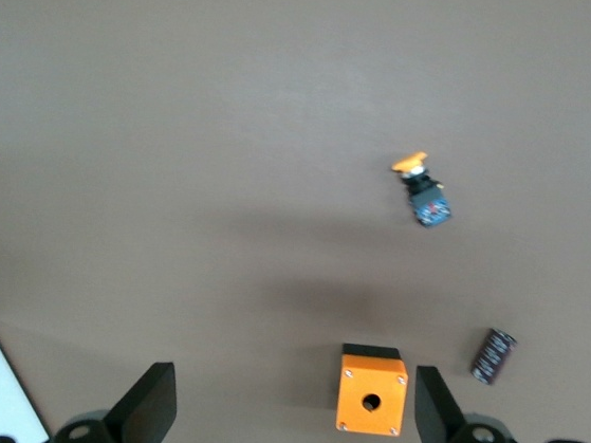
[INFO] breadth of the cube: 76 mm
[INFO] the cube camera depth: 461 mm
